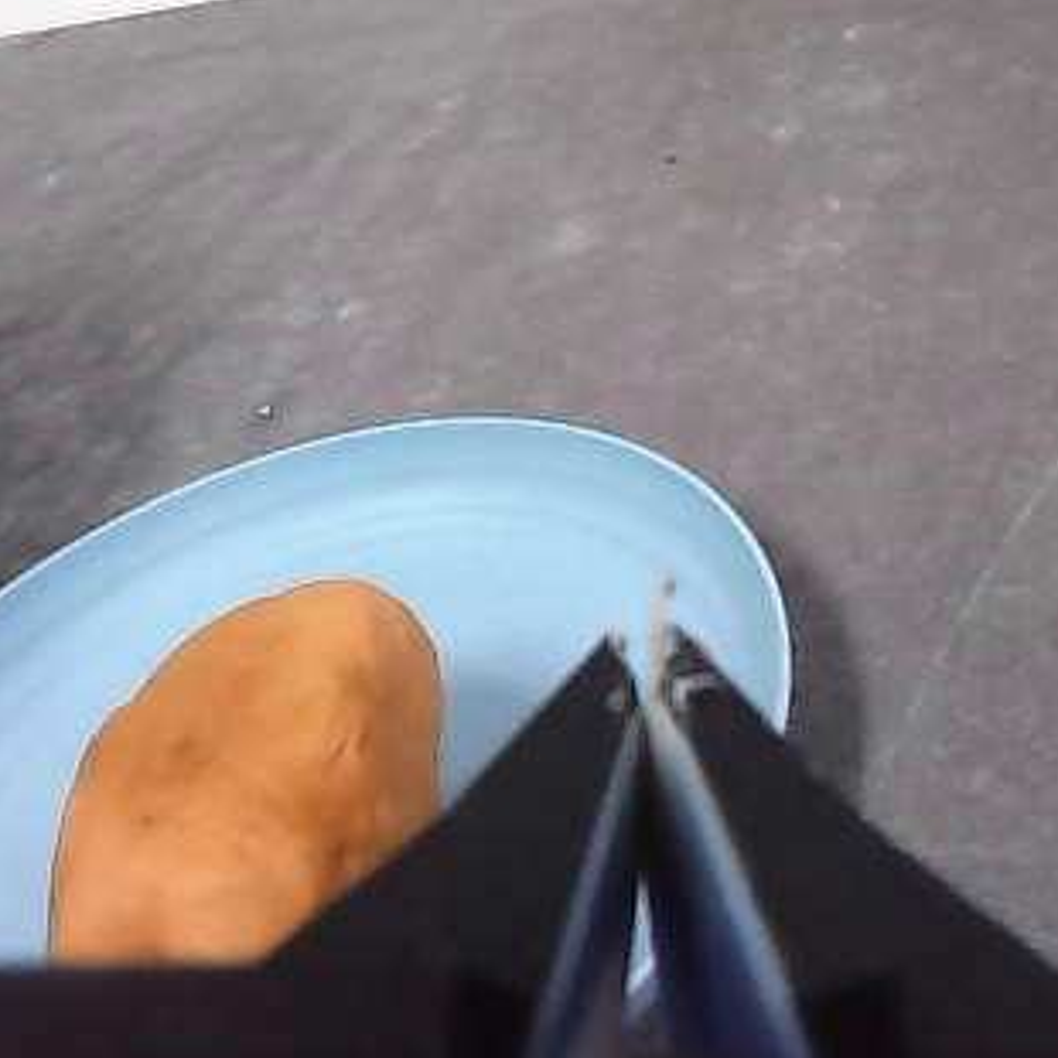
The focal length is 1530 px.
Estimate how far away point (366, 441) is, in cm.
37.2
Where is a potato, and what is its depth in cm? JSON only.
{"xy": [267, 769], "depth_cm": 23.9}
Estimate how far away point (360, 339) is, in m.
0.472
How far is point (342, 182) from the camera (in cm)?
58.3
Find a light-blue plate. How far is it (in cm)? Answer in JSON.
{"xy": [527, 534], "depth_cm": 35.3}
